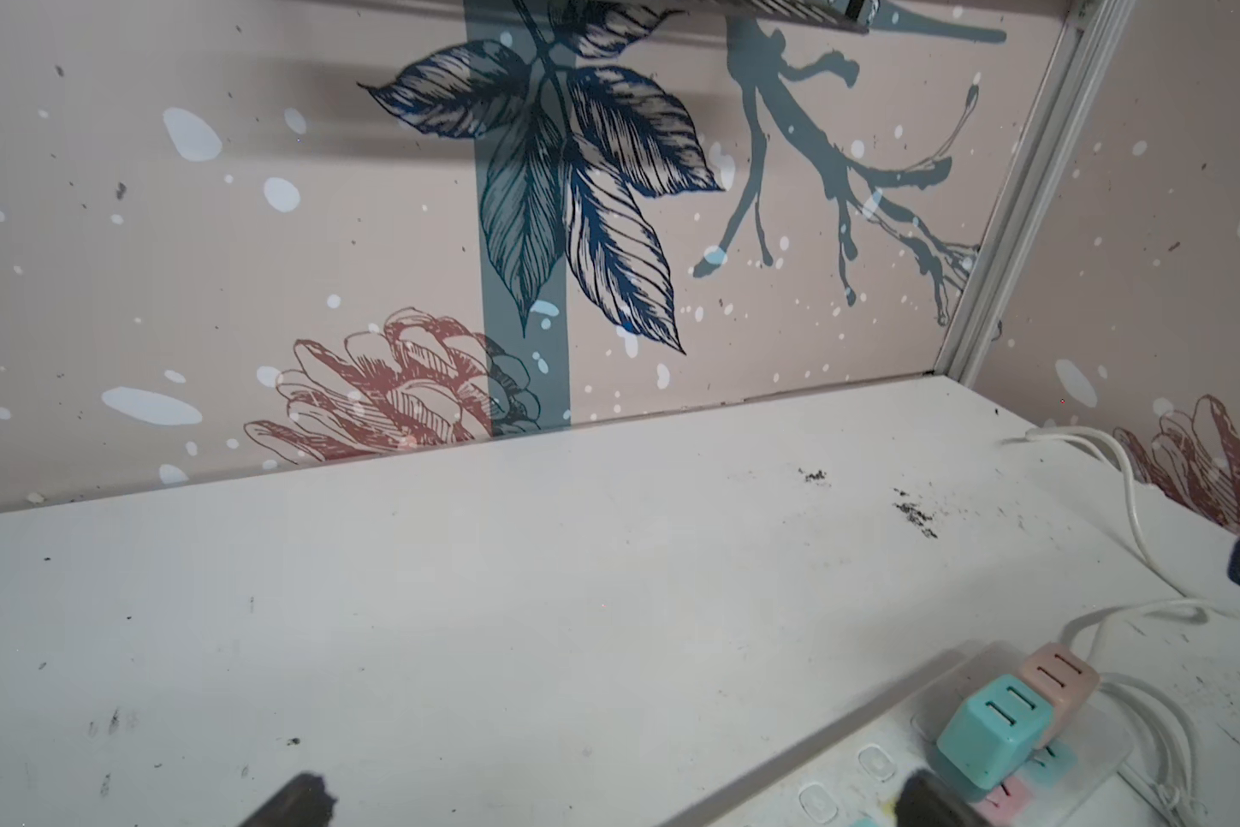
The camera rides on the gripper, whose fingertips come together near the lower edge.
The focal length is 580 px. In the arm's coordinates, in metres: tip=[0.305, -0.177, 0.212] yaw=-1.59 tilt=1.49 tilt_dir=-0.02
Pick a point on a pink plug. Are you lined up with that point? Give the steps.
Pink plug: at (1054, 672)
Spot straight below the gripper: below the picture
Offset right in the picture ≈ 0.234 m
Offset up in the picture ≈ 0.140 m
Picture right, in the arm's axes = (cos(yaw), sin(yaw)) = (cos(-1.59), sin(-1.59)) = (-0.019, -1.000)
Picture up, in the arm's axes = (-sin(yaw), cos(yaw)) = (1.000, -0.019)
Move = offset right × picture right + offset up × picture up = 0.234 × (-0.019, -1.000) + 0.140 × (1.000, -0.019) = (0.136, -0.237) m
New position = tip + move = (0.305, -0.177) + (0.136, -0.237) = (0.441, -0.414) m
Length of the move = √(0.136² + (-0.237)²) = 0.273 m
Lined up (within 0.02 m)? 0.273 ≥ 0.02, so no
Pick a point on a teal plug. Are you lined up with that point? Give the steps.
Teal plug: at (1003, 719)
Spot straight below the gripper: below the picture
Offset right in the picture ≈ 0.192 m
Offset up in the picture ≈ 0.113 m
Picture right, in the arm's axes = (cos(yaw), sin(yaw)) = (cos(-1.59), sin(-1.59)) = (-0.019, -1.000)
Picture up, in the arm's axes = (-sin(yaw), cos(yaw)) = (1.000, -0.019)
Move = offset right × picture right + offset up × picture up = 0.192 × (-0.019, -1.000) + 0.113 × (1.000, -0.019) = (0.109, -0.194) m
New position = tip + move = (0.305, -0.177) + (0.109, -0.194) = (0.414, -0.371) m
Length of the move = √(0.109² + (-0.194)²) = 0.223 m
Lined up (within 0.02 m)? 0.223 ≥ 0.02, so no
